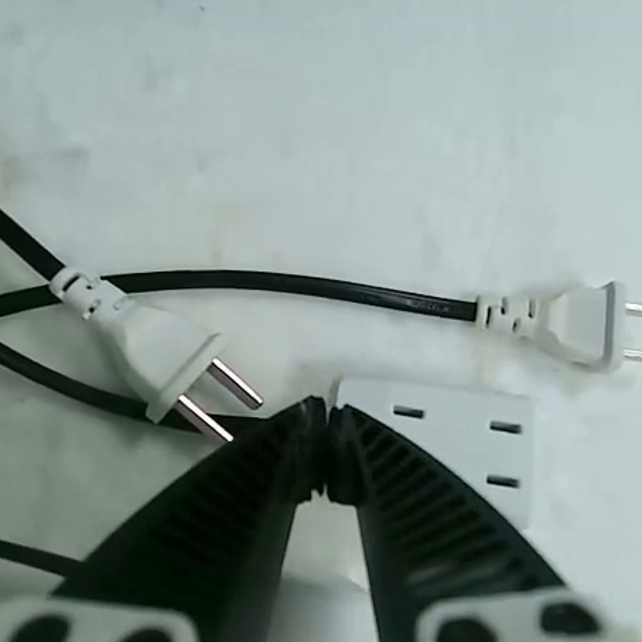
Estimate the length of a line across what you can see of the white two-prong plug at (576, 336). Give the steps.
Physical size ≈ 2.1 cm
Edges: (571, 287), (579, 365)
Size in the image = √((579 - 571)² + (365 - 287)²) = 78 px
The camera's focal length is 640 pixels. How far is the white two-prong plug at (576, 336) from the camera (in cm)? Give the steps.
Distance from the camera = focal length × physical size / size in the image = 640 × 2.1 / 78 = 17.2 cm
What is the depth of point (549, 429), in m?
0.17
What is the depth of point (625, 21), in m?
0.21
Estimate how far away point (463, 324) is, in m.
0.18
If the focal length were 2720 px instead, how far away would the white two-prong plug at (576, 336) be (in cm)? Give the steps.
Distance from the camera = focal length × physical size / size in the image = 2720 × 2.1 / 78 = 73.2 cm
